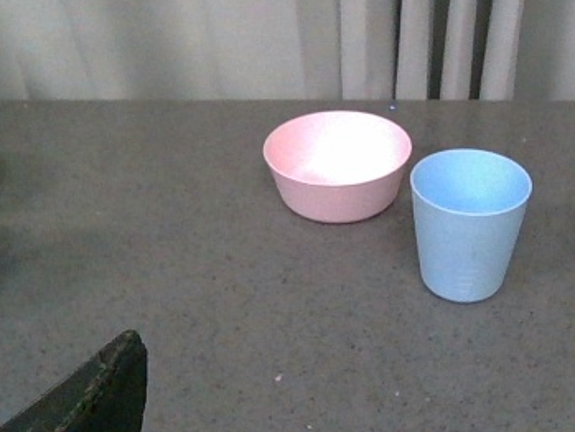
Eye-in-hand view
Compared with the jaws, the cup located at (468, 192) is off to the right.
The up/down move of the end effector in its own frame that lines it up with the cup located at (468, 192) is 15.6 cm down.
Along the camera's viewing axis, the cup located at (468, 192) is 46.0 cm out.
